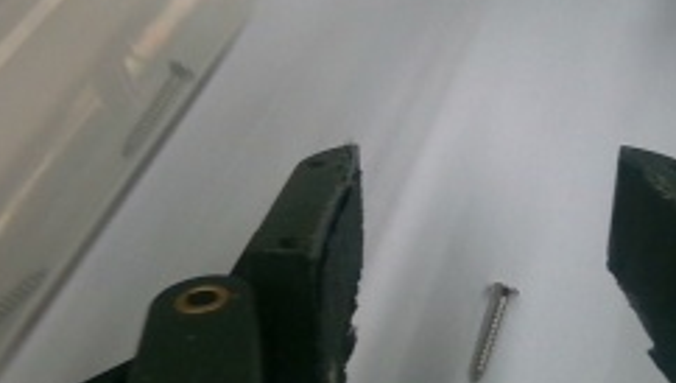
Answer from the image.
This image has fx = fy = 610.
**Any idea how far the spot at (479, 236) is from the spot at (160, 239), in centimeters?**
8.2 centimeters

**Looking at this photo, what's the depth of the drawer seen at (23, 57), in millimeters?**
185 millimeters

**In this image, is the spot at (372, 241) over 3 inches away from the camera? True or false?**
True

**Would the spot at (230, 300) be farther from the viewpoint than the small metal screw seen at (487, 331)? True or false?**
False

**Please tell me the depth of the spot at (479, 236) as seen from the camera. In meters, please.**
0.160 meters

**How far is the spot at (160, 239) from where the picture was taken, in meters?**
0.162 meters

